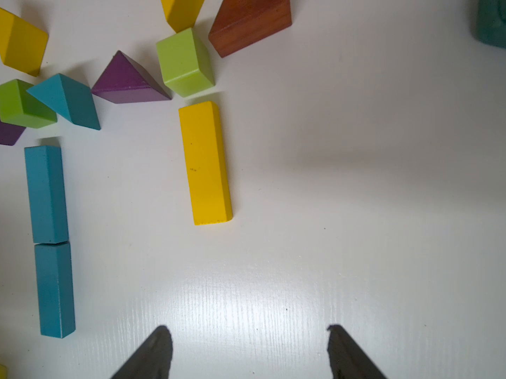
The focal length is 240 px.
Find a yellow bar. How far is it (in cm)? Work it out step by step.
Location: (199, 117)
Edge pixels: (186, 165), (224, 160)
Size in pixels = √((224 - 186)² + (165 - 160)²) = 38 px
Physical size ≈ 3.2 cm
Depth = focal length × physical size / size in pixels = 240 × 3.2 / 38 = 20.2 cm
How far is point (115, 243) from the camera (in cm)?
23.1
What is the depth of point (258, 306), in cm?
20.4
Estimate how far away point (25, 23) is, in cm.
21.5
